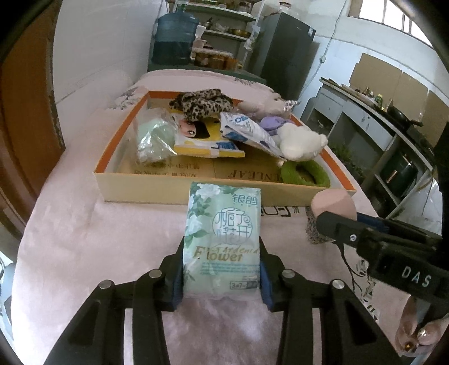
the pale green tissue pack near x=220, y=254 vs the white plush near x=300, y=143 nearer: pale green tissue pack
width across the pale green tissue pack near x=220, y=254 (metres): 0.04
